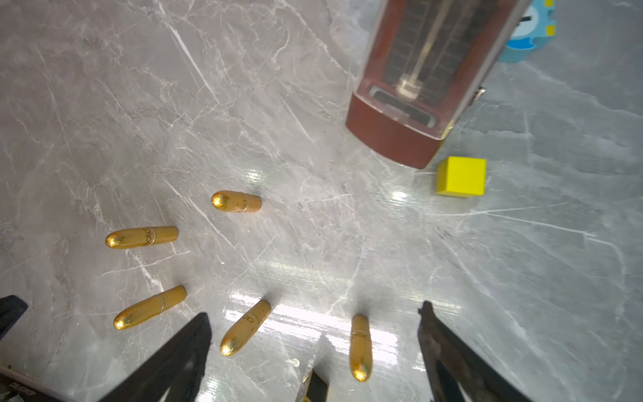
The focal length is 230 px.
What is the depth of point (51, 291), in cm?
31.1
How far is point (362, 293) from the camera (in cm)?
23.2
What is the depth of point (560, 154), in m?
0.205
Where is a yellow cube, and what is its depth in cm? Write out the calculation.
Pixel: (461, 176)
Edge pixels: (459, 196), (462, 157)
Size in the image = sqrt((462 - 459)**2 + (196 - 157)**2) = 39 px
Actual size ~ 3.2 cm
Depth = focal length * actual size / size in the image = 230 * 3.2 / 39 = 18.9 cm
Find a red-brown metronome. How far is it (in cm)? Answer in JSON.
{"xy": [400, 139], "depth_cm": 19.0}
